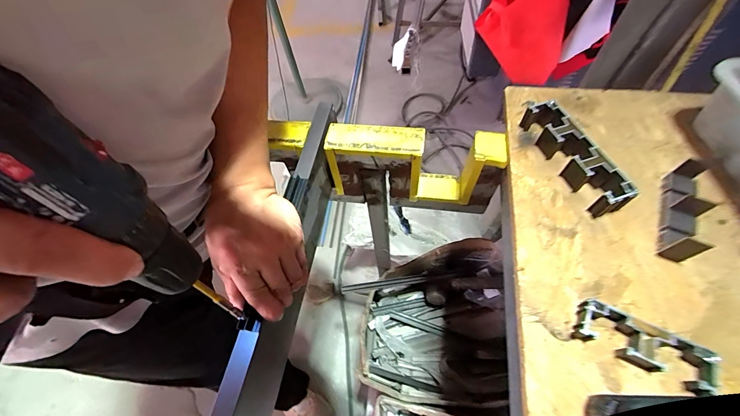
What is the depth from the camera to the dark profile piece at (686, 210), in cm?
28.7
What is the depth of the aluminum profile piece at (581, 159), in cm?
32.6
